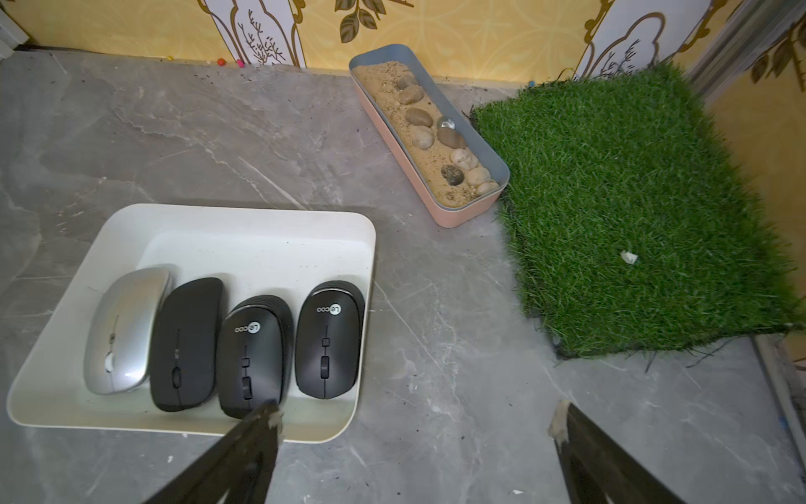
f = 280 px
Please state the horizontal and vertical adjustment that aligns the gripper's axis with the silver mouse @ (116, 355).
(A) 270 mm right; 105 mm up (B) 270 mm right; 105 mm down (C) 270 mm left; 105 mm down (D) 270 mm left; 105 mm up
C
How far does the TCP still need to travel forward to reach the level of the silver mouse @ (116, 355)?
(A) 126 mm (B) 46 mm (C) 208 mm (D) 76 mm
A
